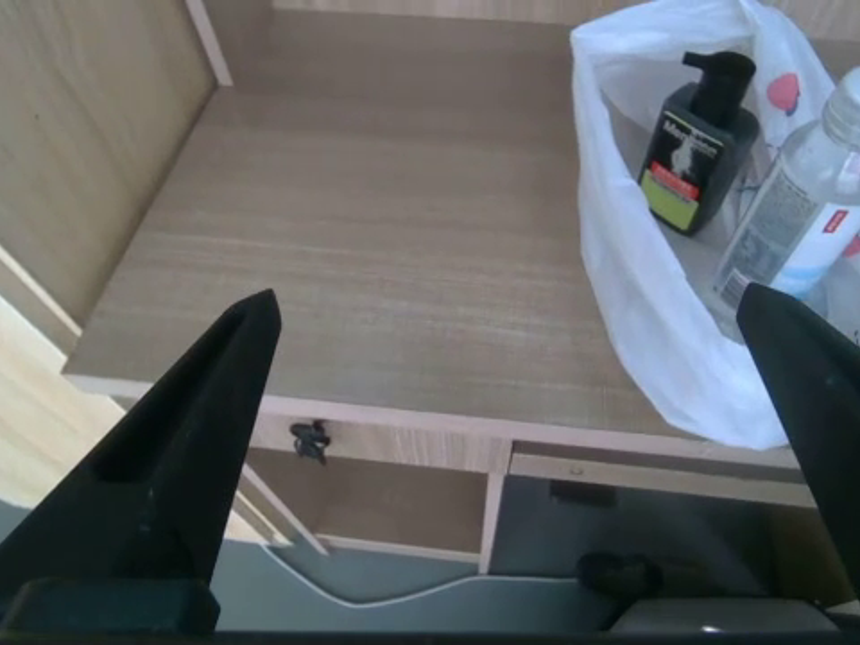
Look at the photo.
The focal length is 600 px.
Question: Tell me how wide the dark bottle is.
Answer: 6.5cm

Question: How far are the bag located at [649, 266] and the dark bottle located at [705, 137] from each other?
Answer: 13.8cm

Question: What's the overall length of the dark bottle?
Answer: 13.3cm

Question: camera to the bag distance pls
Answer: 34.2cm

